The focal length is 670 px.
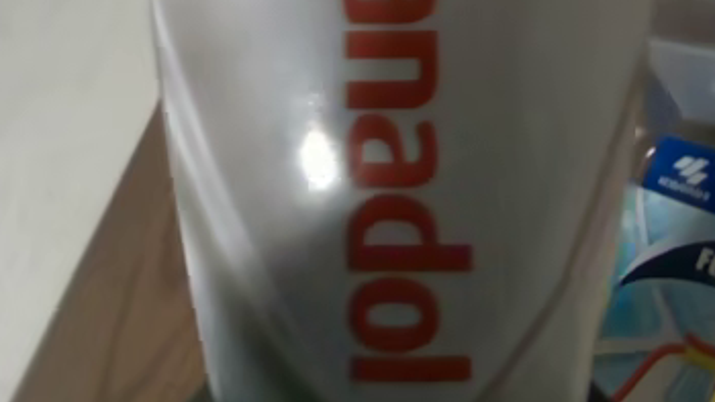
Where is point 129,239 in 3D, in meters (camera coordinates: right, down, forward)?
(-0.146, 0.024, 0.432)

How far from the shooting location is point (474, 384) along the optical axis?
68mm

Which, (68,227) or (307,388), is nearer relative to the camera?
(307,388)

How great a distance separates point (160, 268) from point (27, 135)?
11.7 centimetres

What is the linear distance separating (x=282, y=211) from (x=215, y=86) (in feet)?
0.045

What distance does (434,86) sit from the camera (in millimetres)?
61

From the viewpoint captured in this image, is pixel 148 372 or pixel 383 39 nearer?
pixel 383 39

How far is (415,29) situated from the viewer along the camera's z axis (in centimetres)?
6.0

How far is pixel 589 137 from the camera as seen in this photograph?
0.206ft

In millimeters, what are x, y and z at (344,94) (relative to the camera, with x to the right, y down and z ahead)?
(-1, -10, 62)

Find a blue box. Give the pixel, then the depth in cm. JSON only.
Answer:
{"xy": [701, 256], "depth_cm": 18.1}

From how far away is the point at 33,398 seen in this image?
0.455 meters

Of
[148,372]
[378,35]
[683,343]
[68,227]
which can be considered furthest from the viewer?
[68,227]

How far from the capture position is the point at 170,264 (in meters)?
0.396

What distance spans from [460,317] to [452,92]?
0.072 ft

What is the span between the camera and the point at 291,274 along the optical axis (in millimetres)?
66

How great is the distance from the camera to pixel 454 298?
0.213 ft

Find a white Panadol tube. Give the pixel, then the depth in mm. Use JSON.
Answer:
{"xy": [397, 135], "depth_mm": 62}
